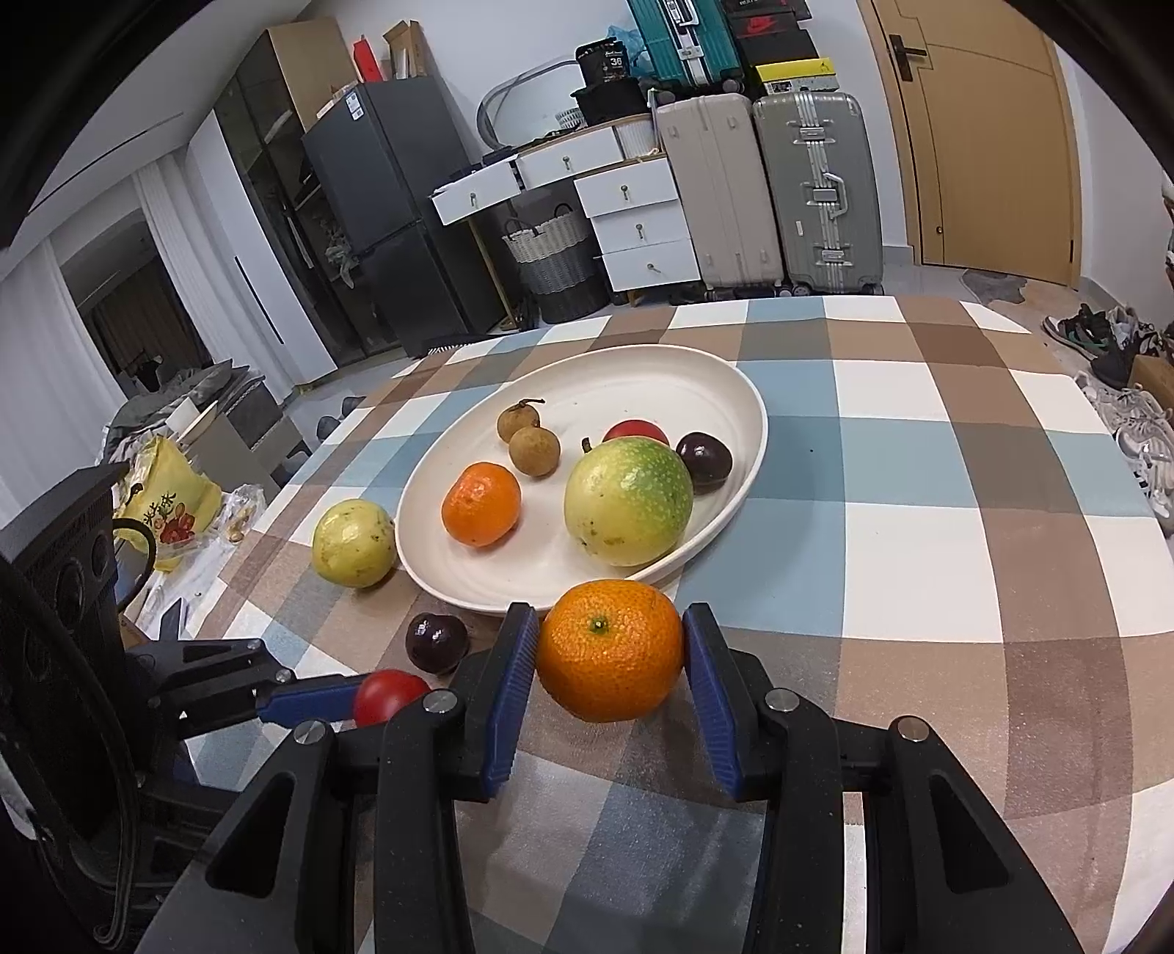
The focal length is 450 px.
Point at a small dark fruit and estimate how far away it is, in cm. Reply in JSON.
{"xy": [706, 459], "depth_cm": 19.0}
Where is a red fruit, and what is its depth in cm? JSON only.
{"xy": [385, 690], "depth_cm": 12.6}
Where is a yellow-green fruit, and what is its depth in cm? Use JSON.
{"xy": [352, 548], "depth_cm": 20.6}
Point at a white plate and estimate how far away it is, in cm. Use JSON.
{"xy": [682, 389], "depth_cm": 26.1}
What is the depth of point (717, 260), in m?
1.357
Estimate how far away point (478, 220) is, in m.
1.611
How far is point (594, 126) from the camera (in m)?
1.114
